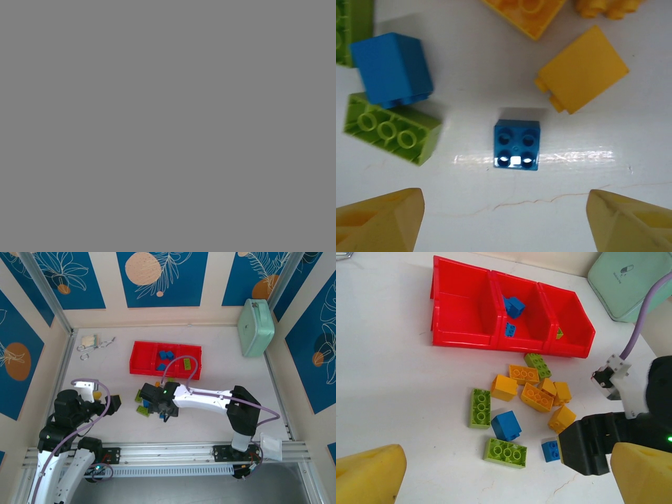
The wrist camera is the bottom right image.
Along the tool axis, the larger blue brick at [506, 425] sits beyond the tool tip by 193 millimetres.
